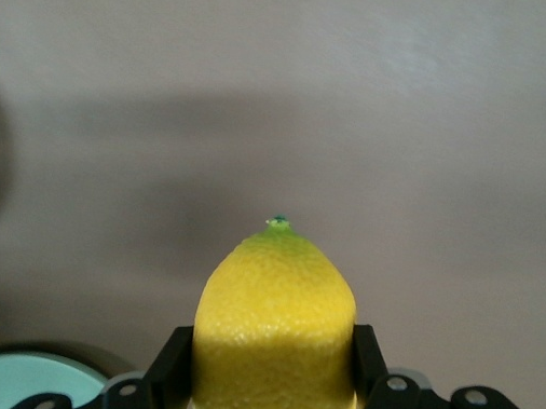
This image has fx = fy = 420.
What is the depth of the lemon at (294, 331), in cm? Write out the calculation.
True size ~ 5.7 cm
Edge pixels: (194, 331), (352, 331)
Size in the image = 352 - 194 = 158 px
Distance from the camera = focal length * true size / size in the image = 420 * 5.7 / 158 = 15.2 cm
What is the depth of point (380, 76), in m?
0.309
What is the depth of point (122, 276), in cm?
35.5
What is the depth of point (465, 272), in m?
0.348
